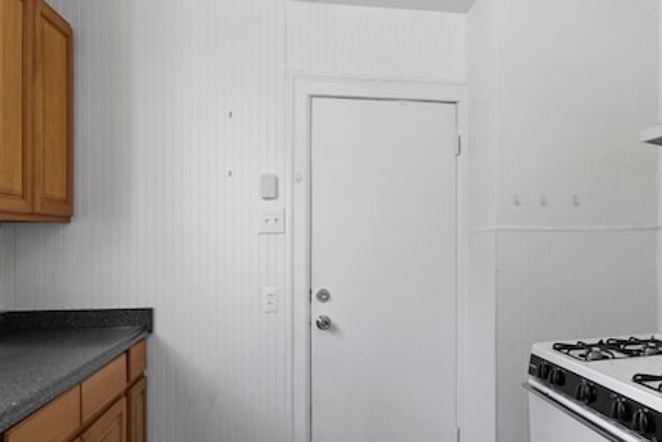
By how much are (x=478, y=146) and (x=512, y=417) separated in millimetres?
1281

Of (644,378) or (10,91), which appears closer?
(644,378)

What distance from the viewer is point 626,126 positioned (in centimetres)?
209

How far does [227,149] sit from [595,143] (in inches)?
69.2

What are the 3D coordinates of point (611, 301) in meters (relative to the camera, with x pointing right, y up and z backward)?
(1.32, -0.38, -2.05)

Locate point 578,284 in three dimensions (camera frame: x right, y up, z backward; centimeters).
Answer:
(115, -30, -205)

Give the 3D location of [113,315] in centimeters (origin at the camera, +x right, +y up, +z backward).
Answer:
(-100, -45, -230)

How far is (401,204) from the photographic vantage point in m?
2.40

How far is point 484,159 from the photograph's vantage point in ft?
7.13

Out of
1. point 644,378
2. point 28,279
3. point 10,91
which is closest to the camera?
point 644,378

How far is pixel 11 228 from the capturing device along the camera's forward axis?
2.30m

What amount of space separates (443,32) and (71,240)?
2.10m

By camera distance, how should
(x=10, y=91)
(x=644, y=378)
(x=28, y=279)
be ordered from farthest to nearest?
(x=28, y=279)
(x=10, y=91)
(x=644, y=378)

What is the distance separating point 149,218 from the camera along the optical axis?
2337 mm

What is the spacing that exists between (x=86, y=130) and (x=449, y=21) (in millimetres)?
1877

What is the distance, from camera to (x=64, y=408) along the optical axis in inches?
59.9

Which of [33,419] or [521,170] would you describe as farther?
[521,170]

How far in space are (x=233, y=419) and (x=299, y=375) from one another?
1.24ft

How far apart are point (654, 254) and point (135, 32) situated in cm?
271

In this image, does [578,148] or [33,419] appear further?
[578,148]

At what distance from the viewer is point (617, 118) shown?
2082 millimetres

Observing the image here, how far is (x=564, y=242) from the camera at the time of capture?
2.05 m

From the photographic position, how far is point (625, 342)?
1672mm
